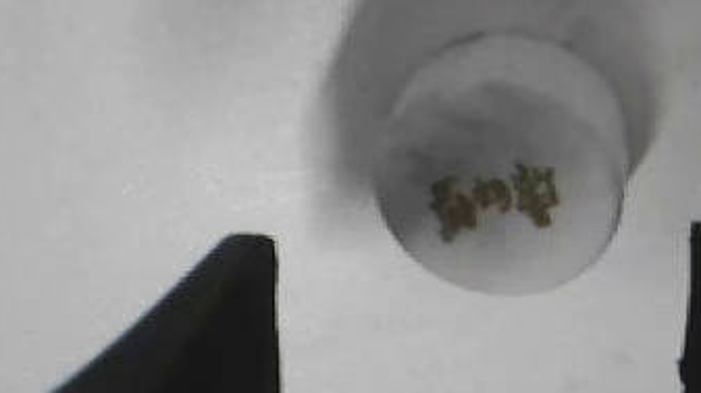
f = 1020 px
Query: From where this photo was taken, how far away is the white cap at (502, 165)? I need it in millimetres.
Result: About 106 millimetres from the camera.
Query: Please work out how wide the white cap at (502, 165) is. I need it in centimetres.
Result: I'd say 2.7 centimetres.
